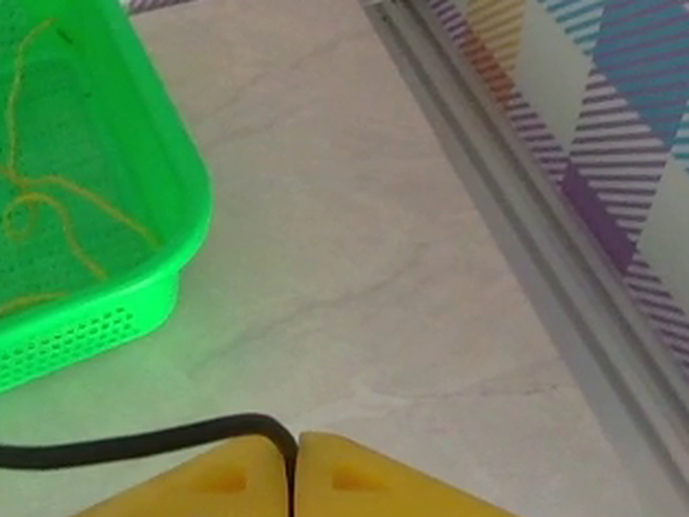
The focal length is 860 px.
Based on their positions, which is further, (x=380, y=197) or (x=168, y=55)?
(x=168, y=55)

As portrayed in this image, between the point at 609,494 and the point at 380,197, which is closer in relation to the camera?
the point at 609,494

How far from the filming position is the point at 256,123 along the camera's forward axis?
637mm

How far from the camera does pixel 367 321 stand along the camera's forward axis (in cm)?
53.0

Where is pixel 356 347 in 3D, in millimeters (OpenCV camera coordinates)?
(6, 52, 519)

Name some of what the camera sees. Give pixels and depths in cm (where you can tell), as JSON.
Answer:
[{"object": "cable", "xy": [31, 457]}, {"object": "green basket", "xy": [147, 101], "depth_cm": 51.4}]

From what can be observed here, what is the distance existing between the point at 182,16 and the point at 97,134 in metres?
0.158

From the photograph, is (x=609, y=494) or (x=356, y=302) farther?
(x=356, y=302)

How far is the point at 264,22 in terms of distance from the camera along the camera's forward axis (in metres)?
0.711

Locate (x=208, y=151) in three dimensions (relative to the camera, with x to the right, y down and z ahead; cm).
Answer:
(-10.1, -7.9, 62.1)

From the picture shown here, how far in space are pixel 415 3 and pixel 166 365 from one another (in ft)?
1.350

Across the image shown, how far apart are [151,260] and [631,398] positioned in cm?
28.2

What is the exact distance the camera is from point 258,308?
1.762 feet

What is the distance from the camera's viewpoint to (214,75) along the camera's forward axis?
673 mm

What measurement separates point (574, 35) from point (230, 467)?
53.2cm

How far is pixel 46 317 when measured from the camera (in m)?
0.420

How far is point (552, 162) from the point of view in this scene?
0.649 metres

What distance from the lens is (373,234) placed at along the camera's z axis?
1.868 feet
